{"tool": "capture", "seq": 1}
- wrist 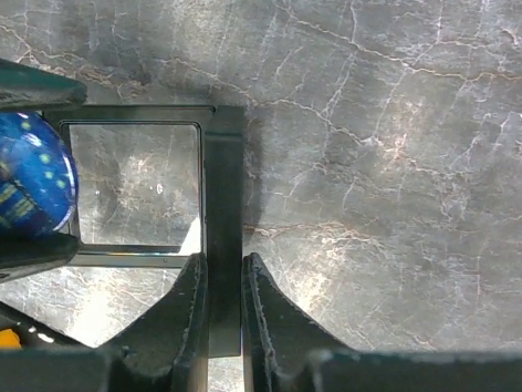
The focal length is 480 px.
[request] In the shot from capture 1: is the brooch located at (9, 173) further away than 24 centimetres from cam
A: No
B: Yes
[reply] A
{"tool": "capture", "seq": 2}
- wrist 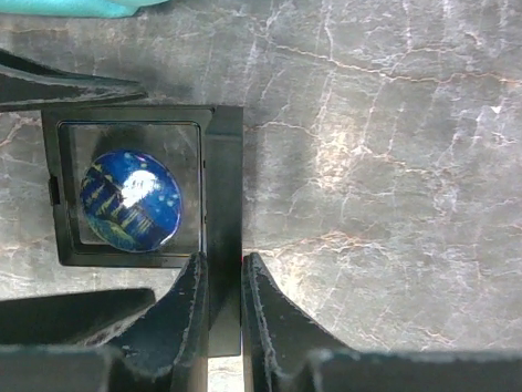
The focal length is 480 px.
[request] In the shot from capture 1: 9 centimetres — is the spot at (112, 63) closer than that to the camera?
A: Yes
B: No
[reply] B
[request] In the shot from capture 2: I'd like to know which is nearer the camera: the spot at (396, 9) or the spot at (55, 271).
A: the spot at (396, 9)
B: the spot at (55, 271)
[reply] A
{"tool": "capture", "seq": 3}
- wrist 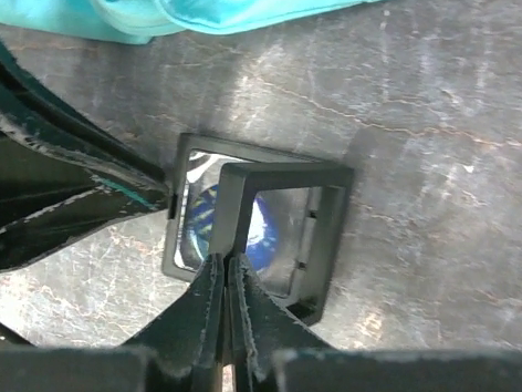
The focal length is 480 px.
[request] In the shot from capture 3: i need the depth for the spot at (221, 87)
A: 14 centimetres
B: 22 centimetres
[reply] B
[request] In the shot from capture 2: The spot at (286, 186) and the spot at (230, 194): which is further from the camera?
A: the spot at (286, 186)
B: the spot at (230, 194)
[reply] A
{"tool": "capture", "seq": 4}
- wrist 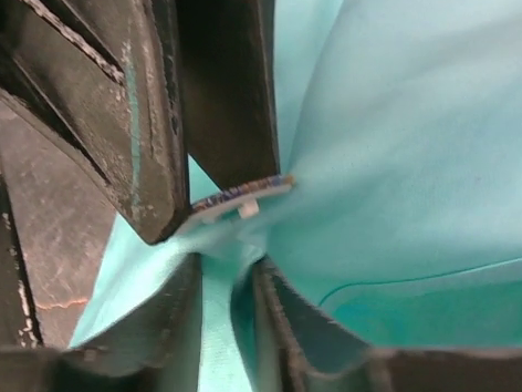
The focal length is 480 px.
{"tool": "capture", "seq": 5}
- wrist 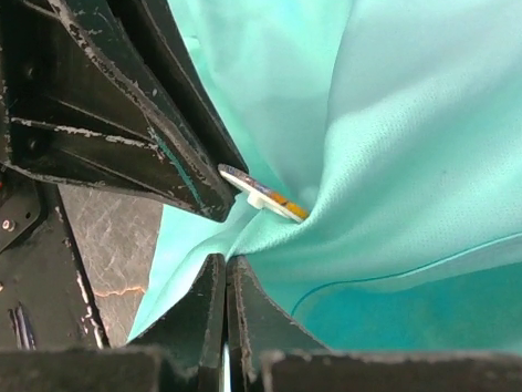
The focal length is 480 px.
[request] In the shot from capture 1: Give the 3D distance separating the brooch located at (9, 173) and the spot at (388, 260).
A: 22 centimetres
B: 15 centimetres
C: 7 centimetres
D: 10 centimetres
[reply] B
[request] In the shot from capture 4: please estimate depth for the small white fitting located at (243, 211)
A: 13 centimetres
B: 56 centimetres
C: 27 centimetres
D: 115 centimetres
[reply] A
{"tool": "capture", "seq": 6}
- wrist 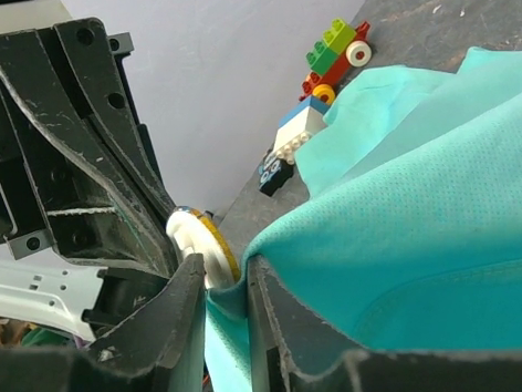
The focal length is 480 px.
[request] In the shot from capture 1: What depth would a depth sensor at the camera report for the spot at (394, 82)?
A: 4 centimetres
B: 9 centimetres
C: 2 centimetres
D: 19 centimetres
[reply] D
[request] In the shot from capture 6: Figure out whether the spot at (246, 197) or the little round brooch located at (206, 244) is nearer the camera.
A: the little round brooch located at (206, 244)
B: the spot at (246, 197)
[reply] A
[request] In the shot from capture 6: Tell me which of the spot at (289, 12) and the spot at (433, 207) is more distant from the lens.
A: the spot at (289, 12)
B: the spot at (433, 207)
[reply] A
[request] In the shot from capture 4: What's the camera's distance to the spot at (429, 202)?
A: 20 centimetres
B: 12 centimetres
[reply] A
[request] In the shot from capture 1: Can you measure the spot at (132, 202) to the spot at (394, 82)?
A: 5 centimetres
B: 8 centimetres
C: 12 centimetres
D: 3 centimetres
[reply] C
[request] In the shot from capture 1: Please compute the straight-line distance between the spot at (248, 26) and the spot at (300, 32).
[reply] 2 centimetres.
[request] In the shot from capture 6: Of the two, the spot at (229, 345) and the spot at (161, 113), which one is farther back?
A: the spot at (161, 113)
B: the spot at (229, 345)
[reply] A
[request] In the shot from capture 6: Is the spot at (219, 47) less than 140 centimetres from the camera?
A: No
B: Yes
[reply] B
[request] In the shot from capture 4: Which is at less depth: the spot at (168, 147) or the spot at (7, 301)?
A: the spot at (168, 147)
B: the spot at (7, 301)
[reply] A
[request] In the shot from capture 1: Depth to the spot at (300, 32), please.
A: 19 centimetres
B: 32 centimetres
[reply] A
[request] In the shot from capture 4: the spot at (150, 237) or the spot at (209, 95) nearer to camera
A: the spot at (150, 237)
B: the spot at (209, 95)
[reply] A
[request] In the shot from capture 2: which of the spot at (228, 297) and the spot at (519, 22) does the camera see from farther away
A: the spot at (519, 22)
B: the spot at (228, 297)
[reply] A
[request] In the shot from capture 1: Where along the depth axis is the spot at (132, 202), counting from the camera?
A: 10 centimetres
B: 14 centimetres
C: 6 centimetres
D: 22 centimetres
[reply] D
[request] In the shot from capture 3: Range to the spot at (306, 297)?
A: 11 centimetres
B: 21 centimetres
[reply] B
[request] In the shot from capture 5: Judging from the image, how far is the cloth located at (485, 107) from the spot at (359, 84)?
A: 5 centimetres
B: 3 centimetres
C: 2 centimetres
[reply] A
